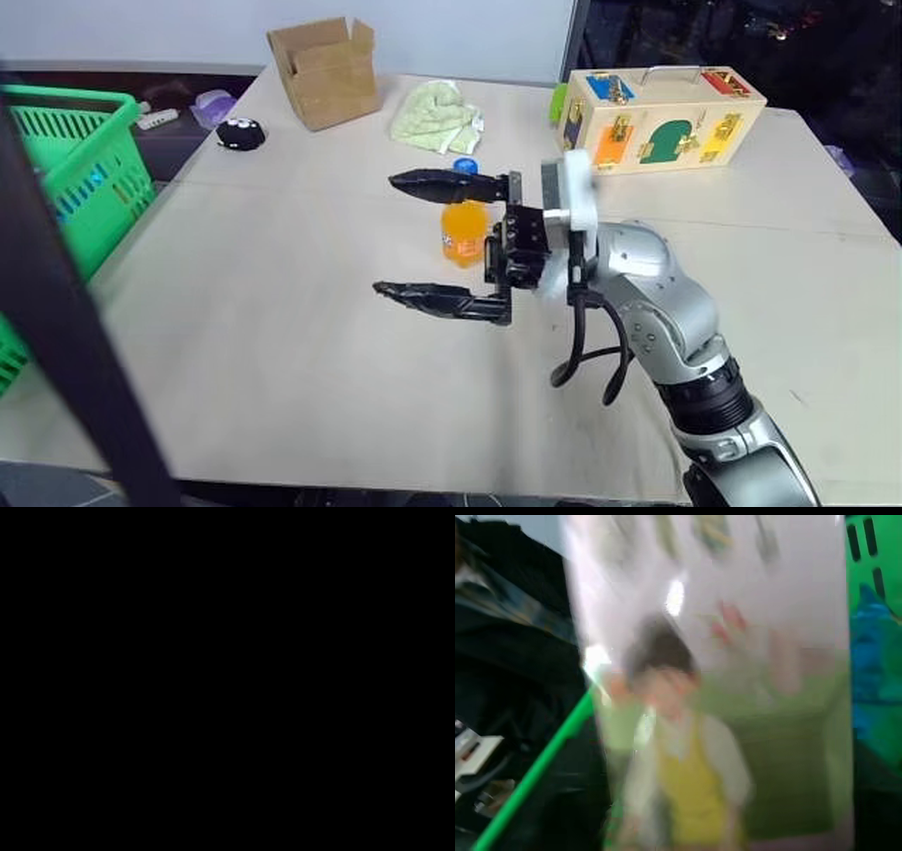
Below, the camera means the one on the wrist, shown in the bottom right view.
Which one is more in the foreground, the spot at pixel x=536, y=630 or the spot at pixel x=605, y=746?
spot at pixel x=605, y=746

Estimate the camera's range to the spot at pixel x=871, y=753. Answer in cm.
6.7

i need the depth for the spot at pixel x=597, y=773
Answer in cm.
6.4

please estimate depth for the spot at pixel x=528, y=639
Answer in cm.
76.9

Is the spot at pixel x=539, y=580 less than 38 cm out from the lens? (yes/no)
No

